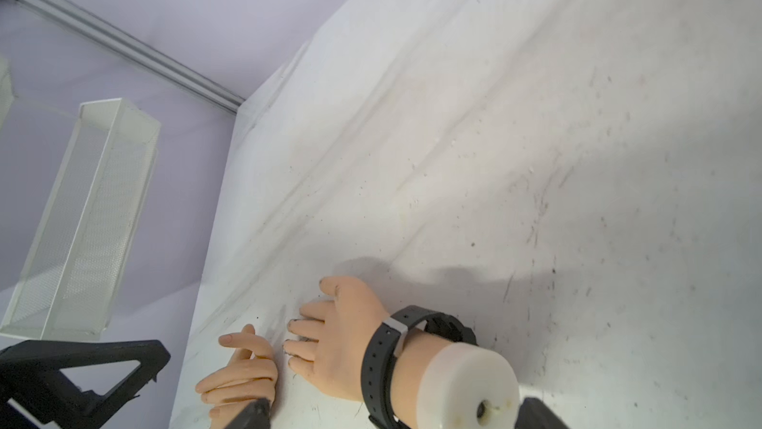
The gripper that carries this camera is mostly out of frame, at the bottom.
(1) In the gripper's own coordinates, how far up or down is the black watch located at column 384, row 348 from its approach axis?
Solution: down: 1.6 inches
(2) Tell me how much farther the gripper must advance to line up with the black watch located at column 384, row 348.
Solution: 2.6 inches
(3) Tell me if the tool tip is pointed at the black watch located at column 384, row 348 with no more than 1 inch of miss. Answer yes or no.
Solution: no
